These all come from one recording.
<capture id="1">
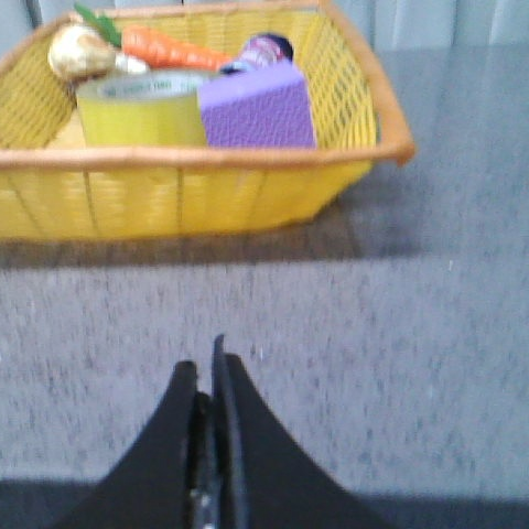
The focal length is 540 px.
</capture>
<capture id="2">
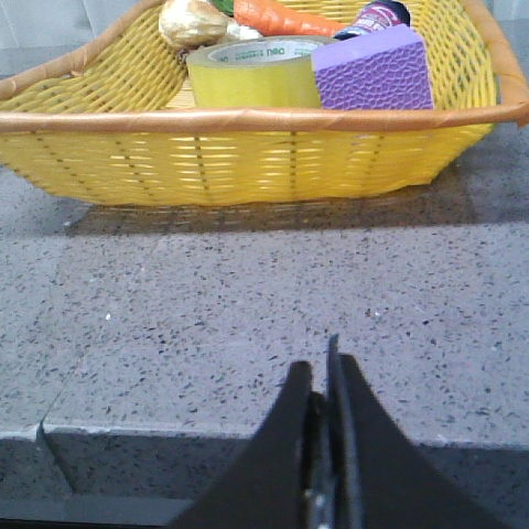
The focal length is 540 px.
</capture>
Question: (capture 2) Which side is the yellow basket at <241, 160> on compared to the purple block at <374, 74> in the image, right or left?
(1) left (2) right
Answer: (1)

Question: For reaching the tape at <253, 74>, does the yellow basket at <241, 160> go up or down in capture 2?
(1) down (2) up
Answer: (2)

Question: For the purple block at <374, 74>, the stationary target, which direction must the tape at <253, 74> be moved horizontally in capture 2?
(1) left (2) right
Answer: (2)

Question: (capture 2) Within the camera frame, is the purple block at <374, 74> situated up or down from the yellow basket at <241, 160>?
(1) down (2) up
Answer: (2)

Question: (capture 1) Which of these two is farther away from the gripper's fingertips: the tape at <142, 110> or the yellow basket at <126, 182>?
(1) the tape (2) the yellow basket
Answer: (1)

